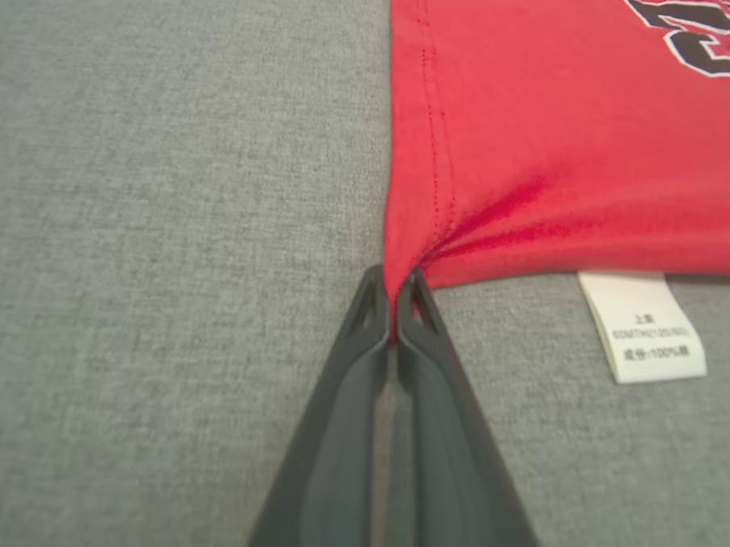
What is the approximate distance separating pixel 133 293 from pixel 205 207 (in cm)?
2.9

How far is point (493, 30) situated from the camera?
6.65 inches

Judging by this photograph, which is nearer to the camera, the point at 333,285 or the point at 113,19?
the point at 333,285

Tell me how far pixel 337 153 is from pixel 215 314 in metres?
0.061

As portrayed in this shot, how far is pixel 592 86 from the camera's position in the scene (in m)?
0.153

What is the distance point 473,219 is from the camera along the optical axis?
0.367 feet

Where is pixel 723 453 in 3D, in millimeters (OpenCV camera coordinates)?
(84, 43, 87)

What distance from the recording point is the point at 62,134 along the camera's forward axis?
0.117m

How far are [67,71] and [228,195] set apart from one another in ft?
0.276

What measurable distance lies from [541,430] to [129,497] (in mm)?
85

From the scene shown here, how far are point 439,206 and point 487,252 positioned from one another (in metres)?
0.019

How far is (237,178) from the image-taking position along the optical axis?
0.371 feet

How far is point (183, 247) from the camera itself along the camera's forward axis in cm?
10.1

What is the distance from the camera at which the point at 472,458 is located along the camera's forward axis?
0.061 metres

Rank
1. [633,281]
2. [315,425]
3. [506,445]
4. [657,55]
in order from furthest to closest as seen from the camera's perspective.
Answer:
[657,55]
[633,281]
[506,445]
[315,425]

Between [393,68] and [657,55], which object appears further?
[657,55]

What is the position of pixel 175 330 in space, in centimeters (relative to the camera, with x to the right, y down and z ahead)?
(-4.3, 1.3, 9.1)

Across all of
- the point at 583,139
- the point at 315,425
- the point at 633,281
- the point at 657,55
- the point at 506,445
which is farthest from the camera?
the point at 657,55

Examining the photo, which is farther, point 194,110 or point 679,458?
point 194,110

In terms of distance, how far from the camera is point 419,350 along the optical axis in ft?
0.255

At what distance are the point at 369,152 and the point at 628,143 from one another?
9.7cm

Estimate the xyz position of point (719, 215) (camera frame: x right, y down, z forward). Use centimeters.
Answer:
(11.6, -1.9, 12.0)

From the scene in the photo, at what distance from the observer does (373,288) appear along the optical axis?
94mm
